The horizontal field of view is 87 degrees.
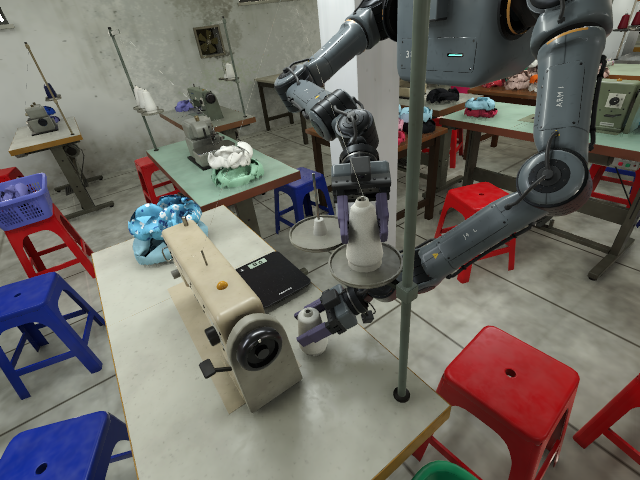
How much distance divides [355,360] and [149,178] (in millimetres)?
2937

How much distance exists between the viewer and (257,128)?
5294 mm

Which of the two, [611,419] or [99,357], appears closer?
[611,419]

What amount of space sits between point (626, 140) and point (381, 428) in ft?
6.20

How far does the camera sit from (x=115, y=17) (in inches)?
149.25

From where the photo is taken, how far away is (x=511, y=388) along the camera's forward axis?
0.93 m

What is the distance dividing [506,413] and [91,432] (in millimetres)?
1169

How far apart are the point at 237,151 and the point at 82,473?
1.35m

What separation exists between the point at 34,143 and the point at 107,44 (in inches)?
66.28

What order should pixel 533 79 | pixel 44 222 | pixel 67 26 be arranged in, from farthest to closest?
pixel 67 26 → pixel 533 79 → pixel 44 222

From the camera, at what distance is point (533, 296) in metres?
1.86

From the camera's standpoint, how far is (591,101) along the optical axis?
1.771 ft

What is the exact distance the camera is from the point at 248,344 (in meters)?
0.56

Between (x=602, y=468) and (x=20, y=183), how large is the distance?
327.2 centimetres

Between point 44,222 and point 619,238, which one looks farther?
point 44,222

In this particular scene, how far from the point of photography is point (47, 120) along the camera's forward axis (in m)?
3.20

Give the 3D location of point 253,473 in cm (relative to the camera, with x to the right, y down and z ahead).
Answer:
(-11.7, 41.2, 59.0)

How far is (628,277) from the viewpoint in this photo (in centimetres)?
190.0

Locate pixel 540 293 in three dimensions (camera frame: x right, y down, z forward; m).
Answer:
(1.232, 0.299, 1.870)

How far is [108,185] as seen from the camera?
401.2cm

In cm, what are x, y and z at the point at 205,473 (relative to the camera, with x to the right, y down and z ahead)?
(-20.5, 41.8, 59.9)

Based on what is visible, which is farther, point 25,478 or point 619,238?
point 619,238

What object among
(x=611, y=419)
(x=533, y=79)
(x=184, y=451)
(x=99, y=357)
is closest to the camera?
(x=184, y=451)
